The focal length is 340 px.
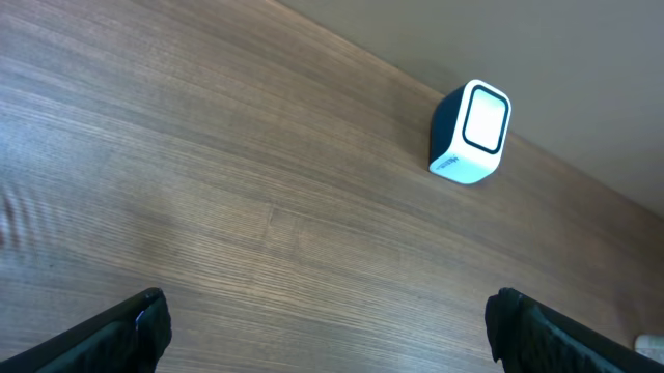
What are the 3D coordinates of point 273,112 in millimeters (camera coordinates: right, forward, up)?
(-72, 406, 91)

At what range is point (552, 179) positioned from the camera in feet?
2.035

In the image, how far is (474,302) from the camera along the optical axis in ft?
1.488

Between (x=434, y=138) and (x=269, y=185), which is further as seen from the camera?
(x=434, y=138)

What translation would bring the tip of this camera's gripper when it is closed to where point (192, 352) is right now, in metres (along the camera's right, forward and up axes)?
(-0.124, 0.202, -0.113)

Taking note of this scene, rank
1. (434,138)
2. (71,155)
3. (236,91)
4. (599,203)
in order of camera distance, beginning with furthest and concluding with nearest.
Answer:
1. (599,203)
2. (434,138)
3. (236,91)
4. (71,155)

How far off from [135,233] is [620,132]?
724 millimetres

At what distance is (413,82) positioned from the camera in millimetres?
533

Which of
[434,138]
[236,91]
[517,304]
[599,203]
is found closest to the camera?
[517,304]

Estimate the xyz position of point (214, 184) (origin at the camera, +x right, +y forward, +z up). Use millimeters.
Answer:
(-123, 350, 3)

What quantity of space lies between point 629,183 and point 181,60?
846 millimetres

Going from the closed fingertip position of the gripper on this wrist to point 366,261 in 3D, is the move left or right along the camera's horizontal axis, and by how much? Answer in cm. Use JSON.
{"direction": "right", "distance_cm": 4.1}

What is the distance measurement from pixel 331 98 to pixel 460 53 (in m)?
0.204

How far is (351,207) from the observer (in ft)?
1.357

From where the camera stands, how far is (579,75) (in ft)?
1.565

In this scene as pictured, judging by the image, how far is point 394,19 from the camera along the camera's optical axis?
1.494 ft

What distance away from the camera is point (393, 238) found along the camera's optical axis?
1.401ft

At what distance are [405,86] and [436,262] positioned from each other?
0.269m

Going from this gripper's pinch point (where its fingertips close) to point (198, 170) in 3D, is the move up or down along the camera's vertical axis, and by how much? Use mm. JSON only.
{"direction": "up", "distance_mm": 52}

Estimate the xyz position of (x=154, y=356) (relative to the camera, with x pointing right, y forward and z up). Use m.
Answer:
(-0.047, 0.087, -0.044)

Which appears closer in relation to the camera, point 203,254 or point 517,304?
point 517,304

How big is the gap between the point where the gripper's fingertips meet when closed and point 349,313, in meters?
0.296

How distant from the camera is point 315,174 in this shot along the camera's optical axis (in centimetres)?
40.6

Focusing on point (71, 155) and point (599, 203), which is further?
point (599, 203)

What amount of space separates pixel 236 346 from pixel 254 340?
0.018 m

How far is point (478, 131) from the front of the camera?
0.454m

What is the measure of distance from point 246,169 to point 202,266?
0.112 m
